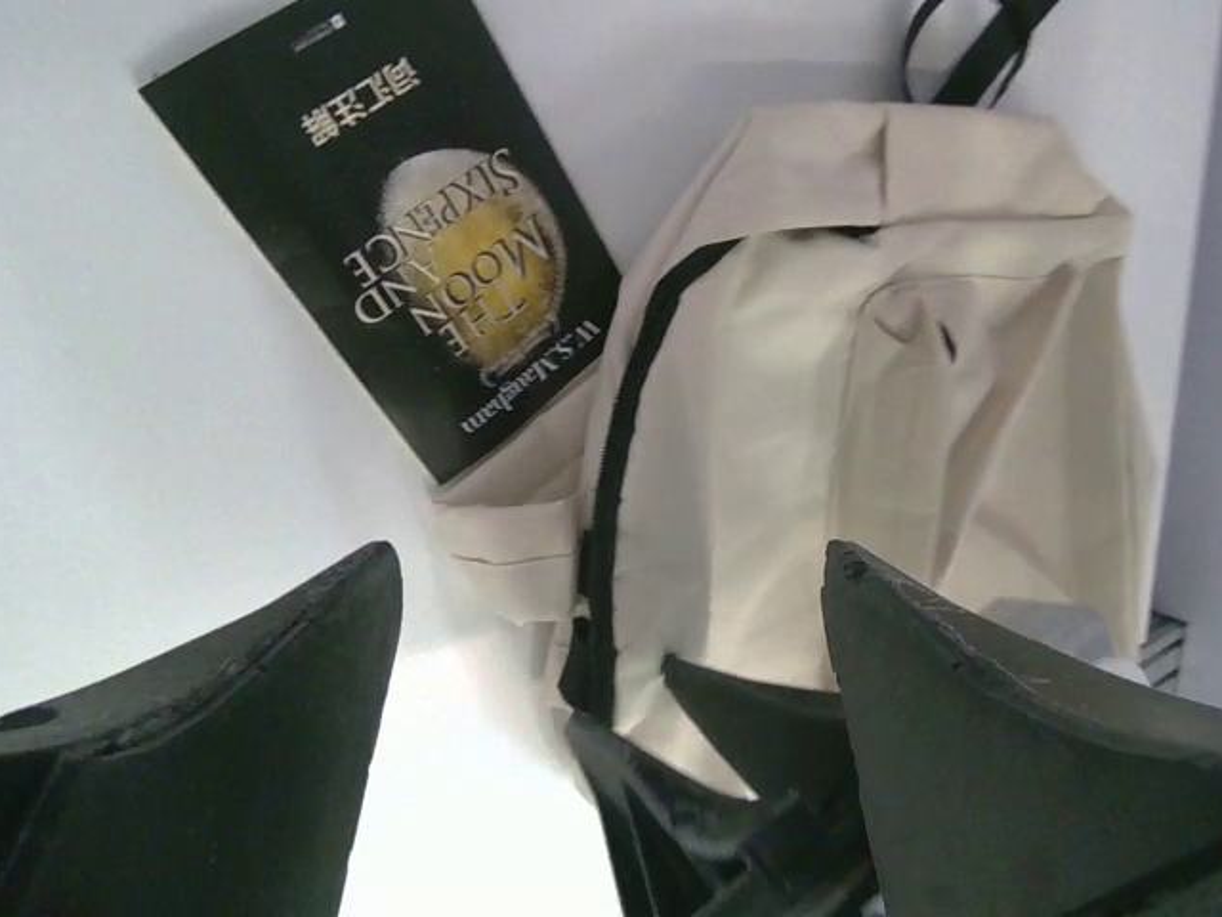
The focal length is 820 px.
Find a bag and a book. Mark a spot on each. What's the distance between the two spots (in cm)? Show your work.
Bag: pixel (865, 386), depth: about 39.5 cm
Book: pixel (354, 125), depth: about 26.8 cm
Gap across the image: about 21.9 cm
Depth gap = 39.5 - 26.8 = 12.7 cm
Total distance = sqrt(gap across the image^2 + depth gap^2) = sqrt(21.9^2 + 12.7^2) = 25.3 cm
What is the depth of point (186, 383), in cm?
26.0
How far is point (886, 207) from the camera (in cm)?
36.9
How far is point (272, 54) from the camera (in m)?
0.251
